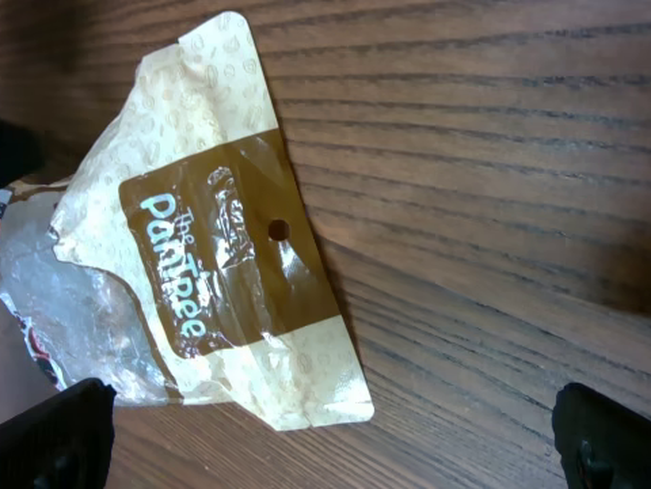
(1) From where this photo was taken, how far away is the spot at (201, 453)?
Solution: around 243 mm
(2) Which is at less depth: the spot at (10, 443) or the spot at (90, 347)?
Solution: the spot at (10, 443)
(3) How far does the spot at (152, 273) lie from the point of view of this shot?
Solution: around 167 mm
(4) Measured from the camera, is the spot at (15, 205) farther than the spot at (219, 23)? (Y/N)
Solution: Y
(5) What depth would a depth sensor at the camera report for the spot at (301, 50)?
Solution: around 143 mm
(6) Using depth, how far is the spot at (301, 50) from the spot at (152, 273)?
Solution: around 96 mm
